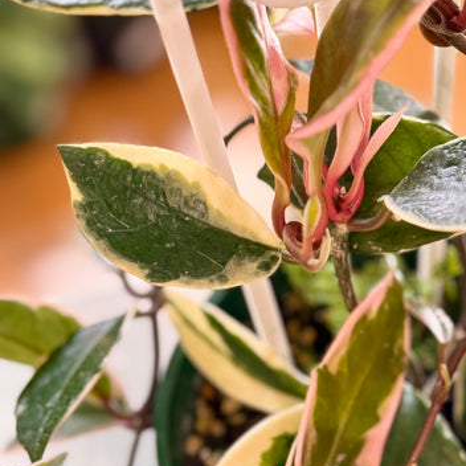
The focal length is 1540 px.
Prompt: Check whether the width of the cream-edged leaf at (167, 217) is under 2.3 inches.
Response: Yes

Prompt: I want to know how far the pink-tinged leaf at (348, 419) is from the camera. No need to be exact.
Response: Roughly 17 inches

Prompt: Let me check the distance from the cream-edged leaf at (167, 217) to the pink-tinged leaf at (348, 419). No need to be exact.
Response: Roughly 3 inches

